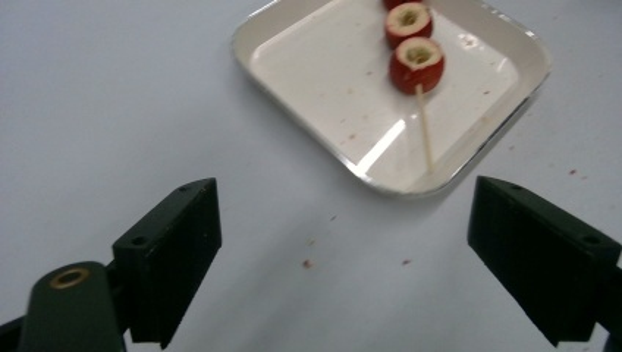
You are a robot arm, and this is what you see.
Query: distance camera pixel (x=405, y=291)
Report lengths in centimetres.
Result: 14.6
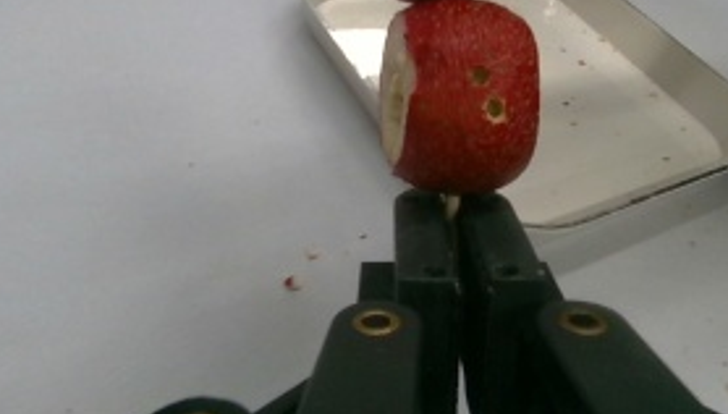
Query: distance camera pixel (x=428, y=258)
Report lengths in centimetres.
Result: 7.8
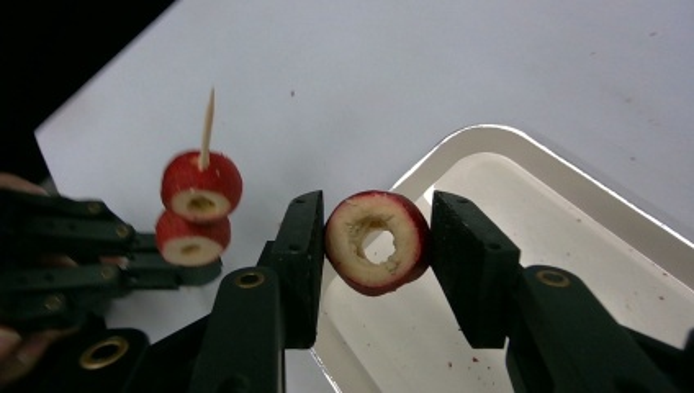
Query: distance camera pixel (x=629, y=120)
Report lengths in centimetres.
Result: 17.7
